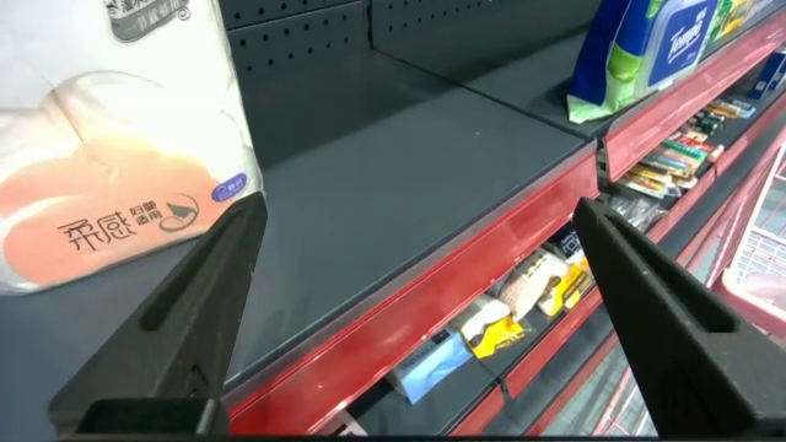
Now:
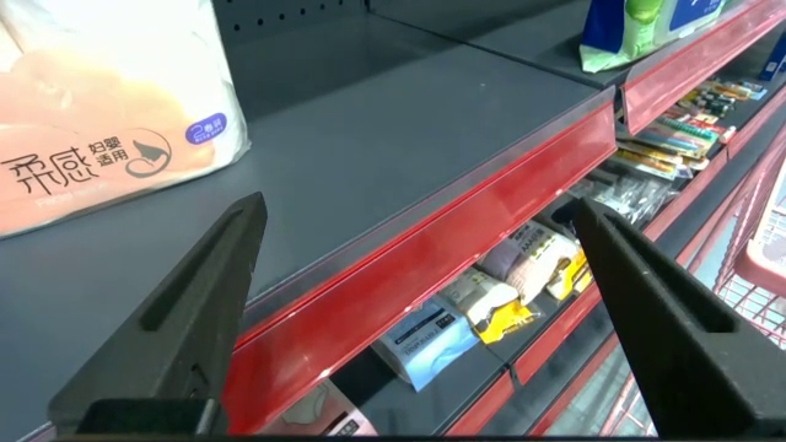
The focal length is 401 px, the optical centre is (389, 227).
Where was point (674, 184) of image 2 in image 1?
[663, 203]
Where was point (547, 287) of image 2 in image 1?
[538, 304]
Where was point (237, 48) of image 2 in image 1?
[249, 87]
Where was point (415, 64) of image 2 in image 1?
[415, 109]
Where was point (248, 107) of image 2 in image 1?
[264, 159]
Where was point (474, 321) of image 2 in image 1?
[468, 336]
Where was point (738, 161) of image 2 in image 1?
[725, 180]
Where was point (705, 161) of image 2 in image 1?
[693, 180]
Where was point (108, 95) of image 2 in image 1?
[148, 167]
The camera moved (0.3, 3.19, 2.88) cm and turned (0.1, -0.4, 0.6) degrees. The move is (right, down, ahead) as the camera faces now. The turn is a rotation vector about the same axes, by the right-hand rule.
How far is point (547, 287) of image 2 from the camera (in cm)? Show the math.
Same point in image 1: (538, 304)
Lens distortion: small
Corrected for the turn = (538, 304) rotated by (-0.1, 0.4, -0.6) degrees = (542, 303)
Disparity in y = 303 - 287 = 16 px
Pixels from centre = 303 - 227 = 76 px
Depth = (focal length * move down - pixels from centre * move ahead) / disparity = (401 * 3.19 - 76 * 2.88) / 16 = (1279.19 - 218.88) / 16 = 1060.31 / 16 = 66.3 cm
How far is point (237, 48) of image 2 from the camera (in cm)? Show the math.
Same point in image 1: (249, 87)
Lens distortion: small
Corrected for the turn = (249, 87) rotated by (-0.1, 0.4, -0.6) degrees = (251, 90)
Disparity in y = 90 - 48 = 42 px
Pixels from centre = 90 - 227 = -137 px
Depth = (focal length * move down - pixels from centre * move ahead) / disparity = (401 * 3.19 - (-137) * 2.88) / 42 = (1279.19 - (-394.56)) / 42 = 1673.75 / 42 = 39.9 cm
